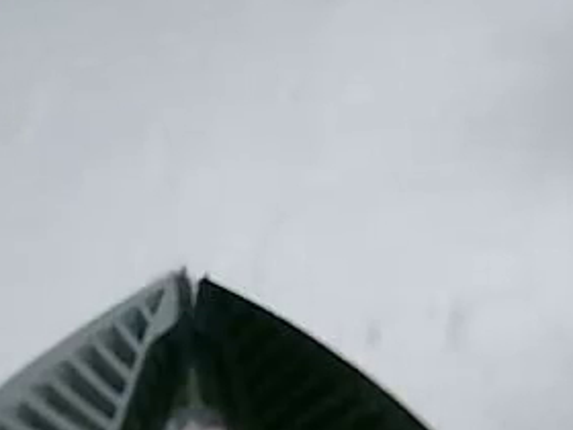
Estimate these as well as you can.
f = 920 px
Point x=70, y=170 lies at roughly 35.6 cm from the camera.
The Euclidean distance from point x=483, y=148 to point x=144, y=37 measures 17.6 cm.
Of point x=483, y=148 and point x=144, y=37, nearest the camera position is point x=483, y=148.
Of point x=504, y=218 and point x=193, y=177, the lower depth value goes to point x=504, y=218.
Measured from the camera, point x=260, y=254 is 30.2 cm away.
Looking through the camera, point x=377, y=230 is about 29.9 cm away.
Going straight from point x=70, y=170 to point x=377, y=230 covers 12.8 cm.
